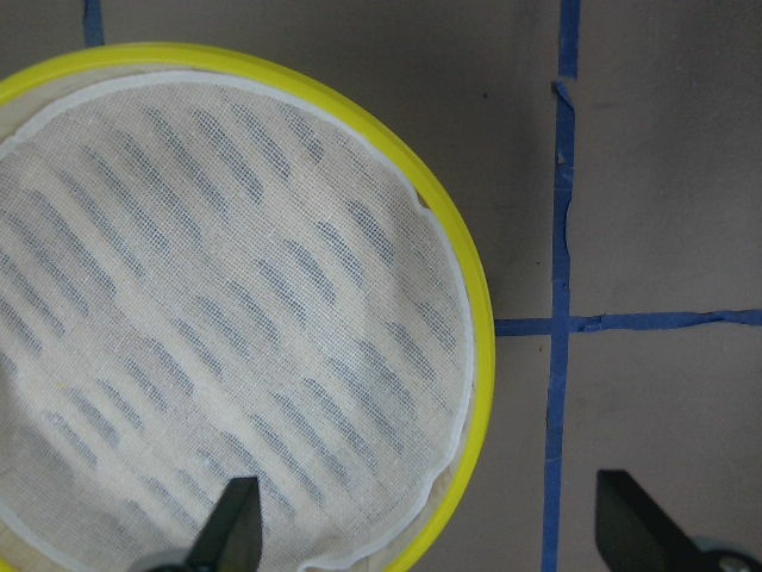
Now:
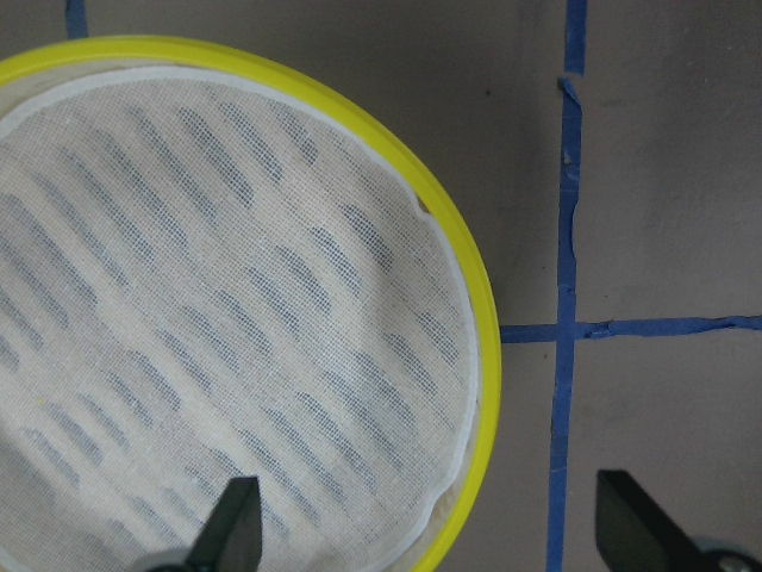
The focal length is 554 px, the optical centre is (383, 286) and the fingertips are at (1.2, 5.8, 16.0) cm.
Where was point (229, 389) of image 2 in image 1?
[239, 374]
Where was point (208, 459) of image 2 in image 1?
[219, 441]
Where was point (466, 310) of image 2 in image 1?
[462, 300]
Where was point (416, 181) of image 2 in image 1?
[415, 178]
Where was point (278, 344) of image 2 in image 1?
[285, 333]
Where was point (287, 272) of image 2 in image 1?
[294, 264]
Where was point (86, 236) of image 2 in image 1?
[106, 230]
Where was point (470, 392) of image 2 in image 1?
[466, 378]
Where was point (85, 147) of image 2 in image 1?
[106, 146]
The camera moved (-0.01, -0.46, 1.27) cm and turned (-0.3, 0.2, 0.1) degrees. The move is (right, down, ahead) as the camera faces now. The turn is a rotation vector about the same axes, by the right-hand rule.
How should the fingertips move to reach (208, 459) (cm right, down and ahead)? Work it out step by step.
Same point in image 1: (219, 441)
Lens distortion: small
Without the rotation = (219, 441) rotated by (0.3, -0.2, -0.1) degrees = (217, 438)
Parallax in y = 438 - 459 = -21 px
Pixels from centre = 438 - 286 = 152 px
Depth = (focal length · move down - pixels from centre · move ahead) / parallax = (554 · (-0.46) - 152 · 1.27) / (-21) = (-254.84 - 193.04) / (-21) = -447.88 / (-21) = 21.3 cm
Right of the camera = (x - centre x) · depth / focal length = (208 - 383) · 21.3 / 554 = -6.7 cm
Down from the camera = (y - centre y) · depth / focal length = (459 - 286) · 21.3 / 554 = 6.7 cm
From the fingertips = (right, down, depth) - fingertips = (-6.7, 6.7, 21.3) - (1.2, 5.8, 16.0) = (-7.9, 0.9, 5.3) cm
Between the fingers? no
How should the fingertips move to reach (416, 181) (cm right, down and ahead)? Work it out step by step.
Same point in image 1: (415, 178)
Lens distortion: small
Without the rotation = (415, 178) rotated by (0.3, -0.2, -0.1) degrees = (413, 175)
Parallax in y = 175 - 181 = -6 px, too small to triangulate
Depth ≈ 16.4 cm
Right of the camera = (x - centre x) · depth / focal length = (416 - 383) · 16.4 / 554 = 1.0 cm
Down from the camera = (y - centre y) · depth / focal length = (181 - 286) · 16.4 / 554 = -3.1 cm
From the fingertips = (right, down, depth) - fingertips = (1.0, -3.1, 16.4) - (1.2, 5.8, 16.0) = (-0.2, -8.9, 0.4) cm
Between the fingers? no
